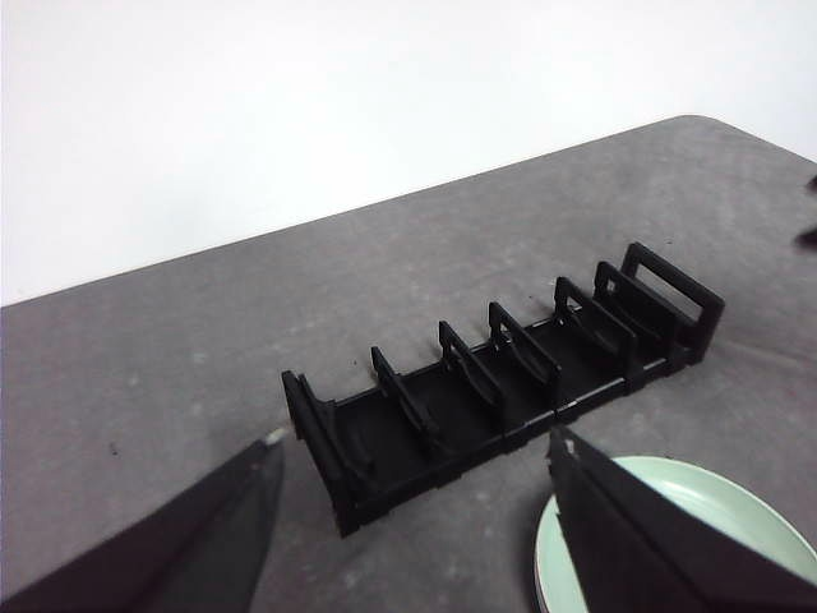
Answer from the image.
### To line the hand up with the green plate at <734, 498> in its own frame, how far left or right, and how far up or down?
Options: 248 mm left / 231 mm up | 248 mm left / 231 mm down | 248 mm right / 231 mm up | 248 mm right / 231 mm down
248 mm right / 231 mm down

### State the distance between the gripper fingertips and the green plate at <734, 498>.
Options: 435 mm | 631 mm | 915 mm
435 mm

